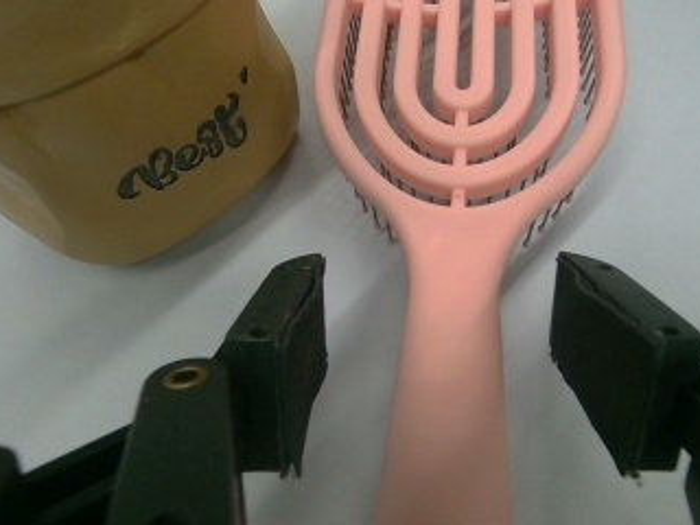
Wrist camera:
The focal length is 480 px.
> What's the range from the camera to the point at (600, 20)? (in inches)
3.7
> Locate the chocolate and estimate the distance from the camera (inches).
Not visible.
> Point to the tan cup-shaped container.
(112, 121)
